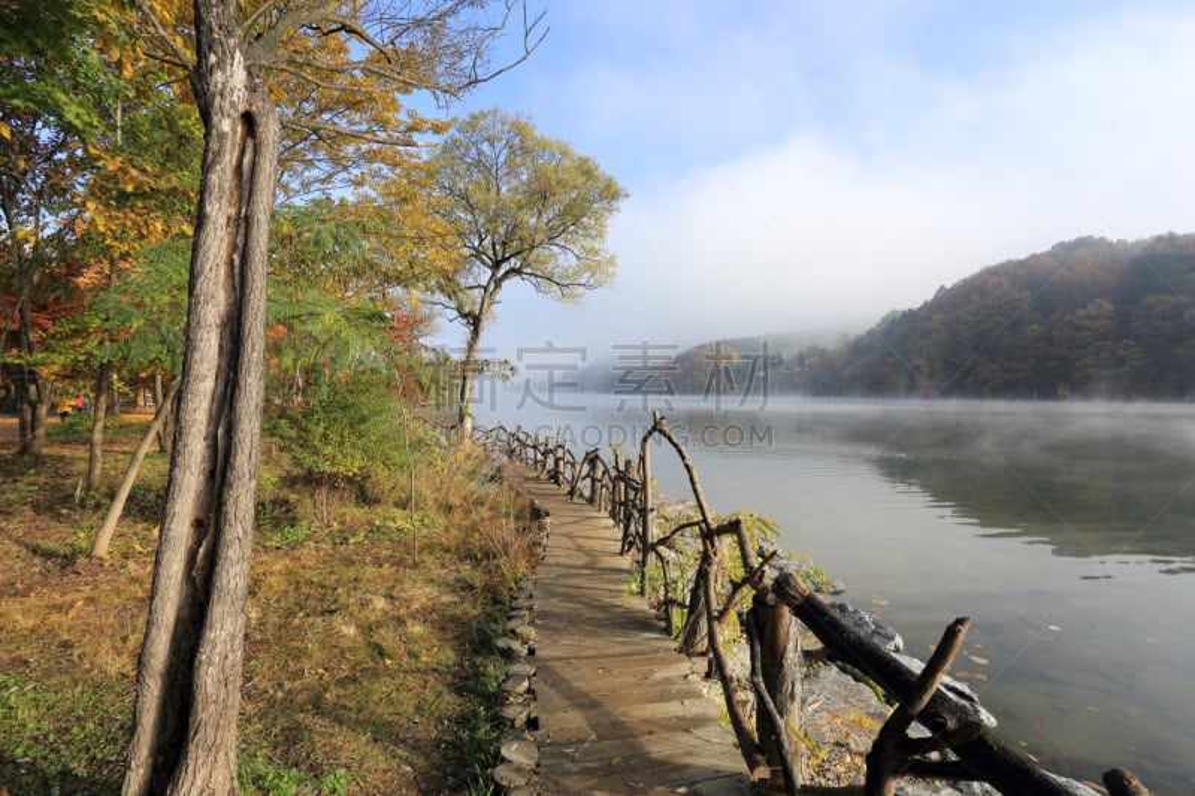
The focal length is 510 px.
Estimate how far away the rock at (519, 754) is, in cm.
345.0
